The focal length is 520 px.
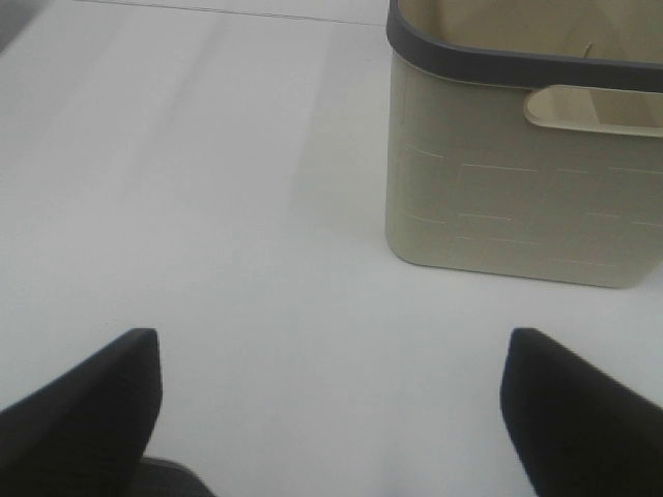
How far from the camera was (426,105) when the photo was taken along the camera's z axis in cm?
30.4

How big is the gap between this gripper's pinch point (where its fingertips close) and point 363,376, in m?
0.262

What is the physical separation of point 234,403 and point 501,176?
23.4cm

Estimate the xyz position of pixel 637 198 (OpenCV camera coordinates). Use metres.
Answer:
(0.194, -0.021, 0.333)

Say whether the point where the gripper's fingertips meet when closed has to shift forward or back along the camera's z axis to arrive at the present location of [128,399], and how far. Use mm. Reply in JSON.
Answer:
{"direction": "back", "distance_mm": 19}

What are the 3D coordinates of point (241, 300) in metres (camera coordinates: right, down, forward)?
(-0.072, 0.055, 0.410)

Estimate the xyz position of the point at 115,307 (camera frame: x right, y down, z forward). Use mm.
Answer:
(-168, 59, 404)

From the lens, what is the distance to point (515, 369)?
4.48 inches

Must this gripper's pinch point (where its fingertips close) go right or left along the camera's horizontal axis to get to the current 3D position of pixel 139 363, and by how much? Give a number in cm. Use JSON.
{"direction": "left", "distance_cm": 3.9}

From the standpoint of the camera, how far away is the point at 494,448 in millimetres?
341

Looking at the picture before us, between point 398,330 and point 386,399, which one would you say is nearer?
point 386,399

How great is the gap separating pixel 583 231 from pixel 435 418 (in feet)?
0.544

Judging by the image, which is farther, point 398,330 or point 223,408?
point 398,330

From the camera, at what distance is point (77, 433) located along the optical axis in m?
0.083

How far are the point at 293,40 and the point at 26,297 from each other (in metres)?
0.426

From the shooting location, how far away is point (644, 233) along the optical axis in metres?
0.358

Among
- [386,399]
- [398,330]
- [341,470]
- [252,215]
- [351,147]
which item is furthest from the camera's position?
[351,147]

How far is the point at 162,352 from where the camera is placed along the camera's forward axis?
38.0 cm

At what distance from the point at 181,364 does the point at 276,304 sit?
8.1 cm

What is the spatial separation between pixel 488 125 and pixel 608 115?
21.1cm

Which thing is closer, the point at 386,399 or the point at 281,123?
the point at 386,399

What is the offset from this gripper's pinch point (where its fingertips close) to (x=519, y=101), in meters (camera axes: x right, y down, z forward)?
(0.103, -0.102, 0.167)

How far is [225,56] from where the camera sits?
0.630m

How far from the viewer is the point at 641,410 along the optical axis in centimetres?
8.3

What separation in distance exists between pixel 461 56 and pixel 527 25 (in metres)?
0.319

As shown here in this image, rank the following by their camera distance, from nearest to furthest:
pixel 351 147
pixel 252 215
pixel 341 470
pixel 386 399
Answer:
pixel 341 470
pixel 386 399
pixel 252 215
pixel 351 147

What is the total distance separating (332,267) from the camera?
0.432 m
